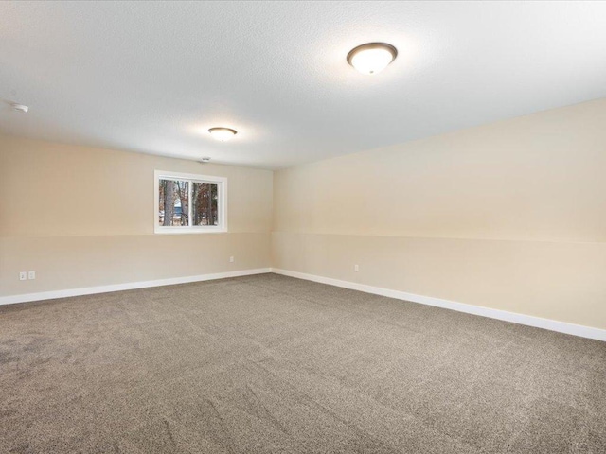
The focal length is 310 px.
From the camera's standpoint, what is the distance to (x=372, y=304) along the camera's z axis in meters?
4.43

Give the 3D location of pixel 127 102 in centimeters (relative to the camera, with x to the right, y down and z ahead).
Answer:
(-182, -129, 317)

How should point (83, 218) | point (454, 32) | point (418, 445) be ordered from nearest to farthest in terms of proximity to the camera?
point (418, 445), point (454, 32), point (83, 218)

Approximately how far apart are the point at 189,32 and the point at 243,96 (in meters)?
1.02

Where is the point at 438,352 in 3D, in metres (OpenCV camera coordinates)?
(1.23, 1.14, 2.77)

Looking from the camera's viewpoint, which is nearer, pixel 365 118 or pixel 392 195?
pixel 365 118

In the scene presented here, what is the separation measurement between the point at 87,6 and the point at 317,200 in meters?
4.87

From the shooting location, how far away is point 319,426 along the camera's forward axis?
174 centimetres

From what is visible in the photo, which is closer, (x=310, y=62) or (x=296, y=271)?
(x=310, y=62)

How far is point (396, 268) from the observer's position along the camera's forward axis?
4.80m

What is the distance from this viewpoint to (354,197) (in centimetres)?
559

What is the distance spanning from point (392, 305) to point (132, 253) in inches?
173

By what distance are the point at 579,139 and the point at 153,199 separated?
617 cm

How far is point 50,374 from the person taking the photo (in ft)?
7.62

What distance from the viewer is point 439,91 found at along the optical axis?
2.92 m

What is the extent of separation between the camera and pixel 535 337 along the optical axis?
3.14 meters

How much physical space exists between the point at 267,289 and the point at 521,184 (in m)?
3.95

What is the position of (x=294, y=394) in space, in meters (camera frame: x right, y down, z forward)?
(-0.06, 1.12, 2.05)

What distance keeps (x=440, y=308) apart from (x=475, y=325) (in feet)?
2.26

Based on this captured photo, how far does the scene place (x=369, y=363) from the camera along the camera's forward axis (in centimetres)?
253

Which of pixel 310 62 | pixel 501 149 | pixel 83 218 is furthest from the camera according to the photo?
pixel 83 218

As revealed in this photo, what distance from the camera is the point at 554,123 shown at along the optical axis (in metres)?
3.40

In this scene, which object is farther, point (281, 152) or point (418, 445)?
point (281, 152)
